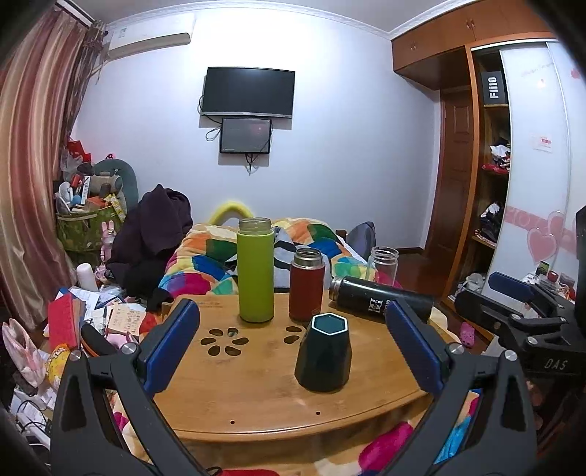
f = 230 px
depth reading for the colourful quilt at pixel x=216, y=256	34.5 inches
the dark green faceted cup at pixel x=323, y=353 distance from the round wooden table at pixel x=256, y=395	4.0 inches
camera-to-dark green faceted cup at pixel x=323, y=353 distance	9.0 inches
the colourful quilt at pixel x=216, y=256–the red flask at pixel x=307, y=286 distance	23.9 inches
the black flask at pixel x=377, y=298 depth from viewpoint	15.2 inches
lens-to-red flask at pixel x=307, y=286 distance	14.6 inches
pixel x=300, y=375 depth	9.6 inches
